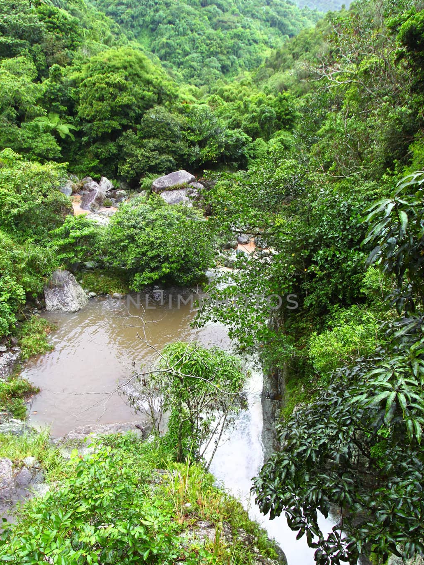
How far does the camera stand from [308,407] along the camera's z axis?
2674 mm

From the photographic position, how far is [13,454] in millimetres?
4259

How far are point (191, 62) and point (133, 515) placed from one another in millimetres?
42009

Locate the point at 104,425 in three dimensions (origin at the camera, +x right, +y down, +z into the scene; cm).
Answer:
(-201, 267, 569)

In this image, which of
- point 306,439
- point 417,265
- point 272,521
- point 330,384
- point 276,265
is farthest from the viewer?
point 276,265

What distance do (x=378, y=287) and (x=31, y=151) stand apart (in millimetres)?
16321

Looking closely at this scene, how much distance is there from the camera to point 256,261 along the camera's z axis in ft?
19.8

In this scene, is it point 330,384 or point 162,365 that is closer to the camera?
point 330,384

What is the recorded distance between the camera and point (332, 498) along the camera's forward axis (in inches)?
82.5

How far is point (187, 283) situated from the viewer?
1101cm

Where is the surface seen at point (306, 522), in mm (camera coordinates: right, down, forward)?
(656, 1678, 2145)

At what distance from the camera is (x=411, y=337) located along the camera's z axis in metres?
2.15

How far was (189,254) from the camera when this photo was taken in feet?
27.9

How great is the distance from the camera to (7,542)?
62.9 inches

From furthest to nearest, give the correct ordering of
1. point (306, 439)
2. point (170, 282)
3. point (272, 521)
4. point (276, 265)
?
point (170, 282), point (276, 265), point (272, 521), point (306, 439)

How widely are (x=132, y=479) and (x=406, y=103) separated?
8.14m

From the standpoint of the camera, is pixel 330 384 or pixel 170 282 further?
pixel 170 282

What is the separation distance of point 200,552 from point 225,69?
43.4 m

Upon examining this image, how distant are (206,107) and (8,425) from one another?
18.5m

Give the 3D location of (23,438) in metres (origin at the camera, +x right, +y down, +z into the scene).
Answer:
(-2.93, 2.43, 4.70)

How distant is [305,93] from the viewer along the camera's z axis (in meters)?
22.1

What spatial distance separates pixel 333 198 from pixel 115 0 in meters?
45.4

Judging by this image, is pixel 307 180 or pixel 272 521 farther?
pixel 307 180
